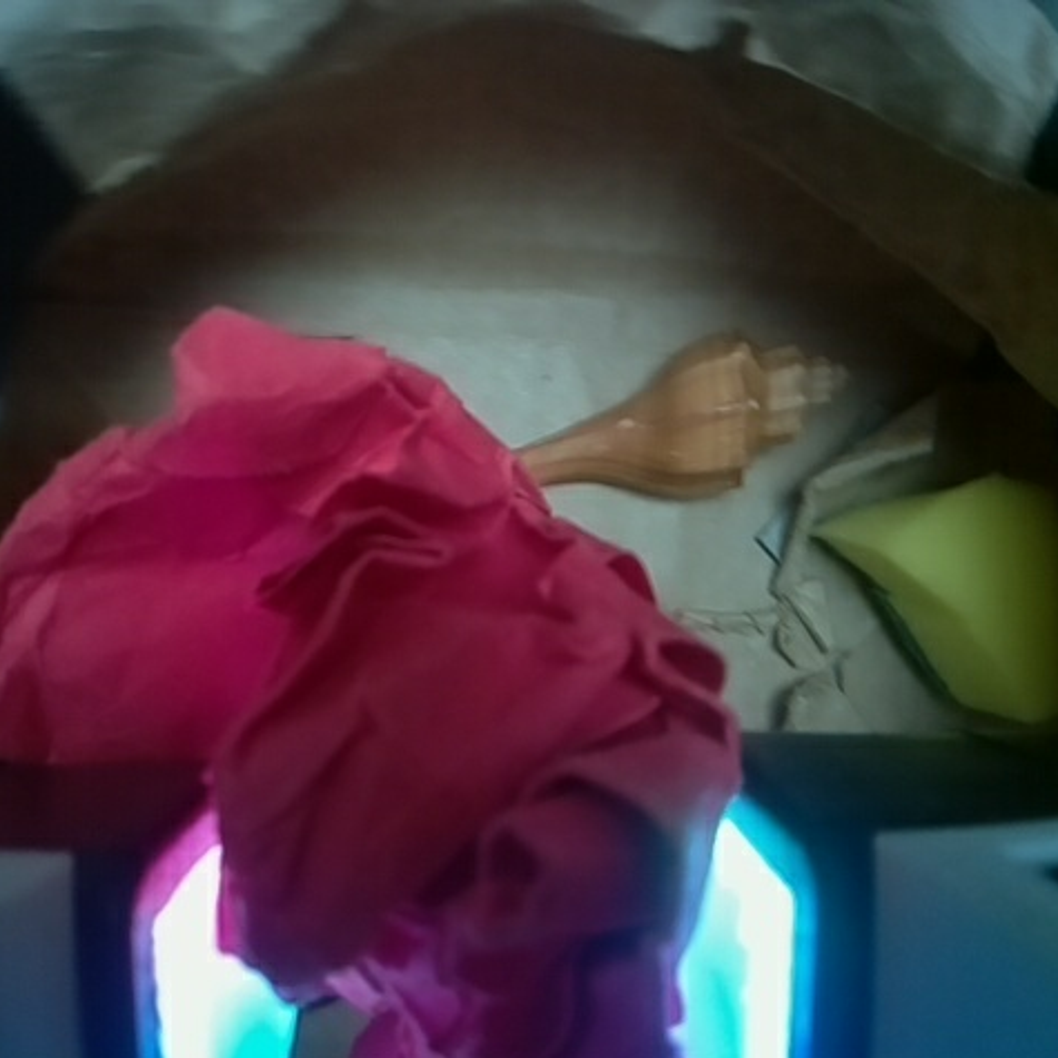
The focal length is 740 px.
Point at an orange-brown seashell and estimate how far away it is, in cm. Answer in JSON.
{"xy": [698, 417], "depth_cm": 16.2}
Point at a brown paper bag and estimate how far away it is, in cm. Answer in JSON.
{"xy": [497, 154], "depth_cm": 16.5}
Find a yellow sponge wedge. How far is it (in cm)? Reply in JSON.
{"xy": [974, 584], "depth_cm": 15.2}
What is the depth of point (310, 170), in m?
0.16
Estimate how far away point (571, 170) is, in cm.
16.7
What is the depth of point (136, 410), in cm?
16.4
